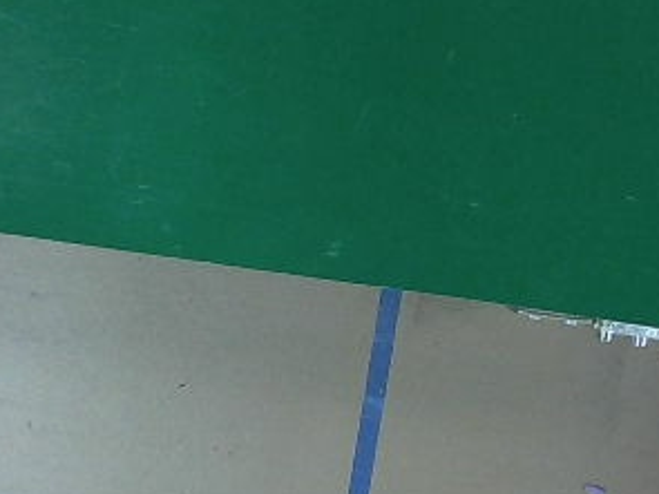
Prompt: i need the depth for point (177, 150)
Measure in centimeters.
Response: 42.2 cm

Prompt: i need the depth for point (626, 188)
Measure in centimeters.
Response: 42.2 cm

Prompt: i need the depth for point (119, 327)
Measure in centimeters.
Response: 49.6 cm

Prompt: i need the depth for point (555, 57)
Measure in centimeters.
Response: 42.0 cm

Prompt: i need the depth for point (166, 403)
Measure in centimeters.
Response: 49.9 cm

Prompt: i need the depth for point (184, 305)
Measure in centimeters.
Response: 49.6 cm

